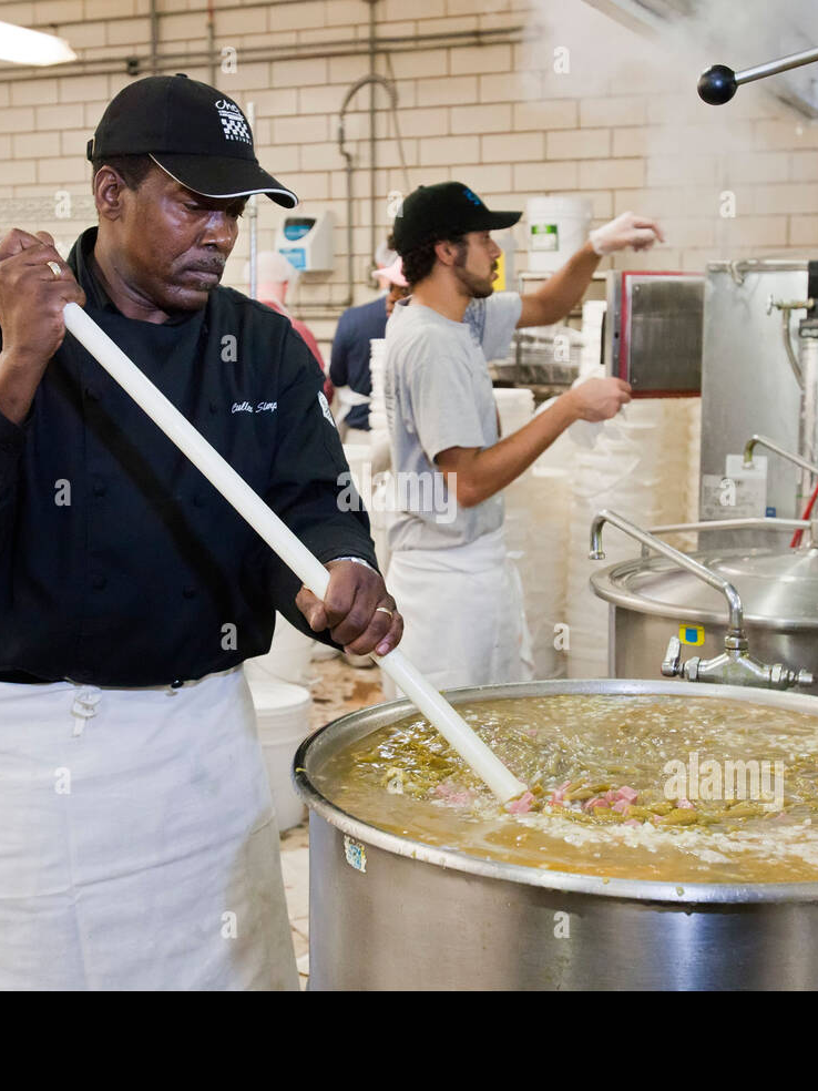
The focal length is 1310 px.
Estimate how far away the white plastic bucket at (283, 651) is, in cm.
477.3
